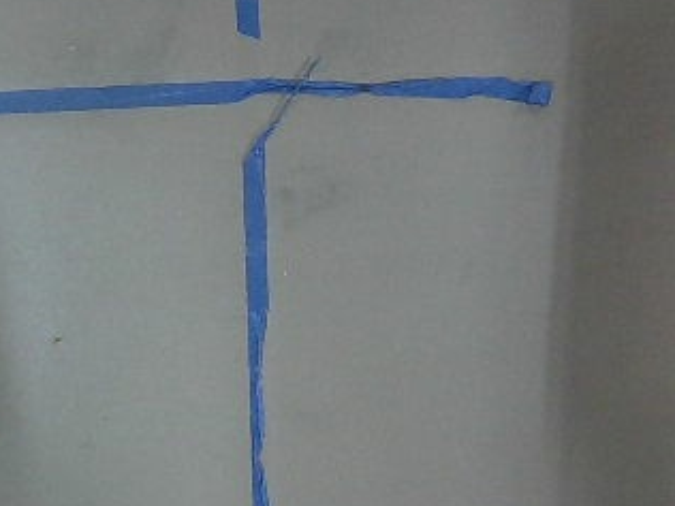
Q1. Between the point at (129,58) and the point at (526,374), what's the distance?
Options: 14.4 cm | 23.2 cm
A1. 23.2 cm

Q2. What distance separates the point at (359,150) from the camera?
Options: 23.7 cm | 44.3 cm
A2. 44.3 cm

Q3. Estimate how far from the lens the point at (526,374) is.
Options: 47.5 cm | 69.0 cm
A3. 47.5 cm

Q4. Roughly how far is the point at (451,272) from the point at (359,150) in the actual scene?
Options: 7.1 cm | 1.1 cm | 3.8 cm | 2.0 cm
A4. 7.1 cm

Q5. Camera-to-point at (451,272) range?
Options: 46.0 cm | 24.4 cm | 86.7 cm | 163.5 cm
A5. 46.0 cm

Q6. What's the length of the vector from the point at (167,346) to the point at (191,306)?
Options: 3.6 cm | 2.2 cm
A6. 2.2 cm

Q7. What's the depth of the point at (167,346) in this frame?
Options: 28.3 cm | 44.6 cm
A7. 44.6 cm

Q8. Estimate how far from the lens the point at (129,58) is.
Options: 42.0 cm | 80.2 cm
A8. 42.0 cm

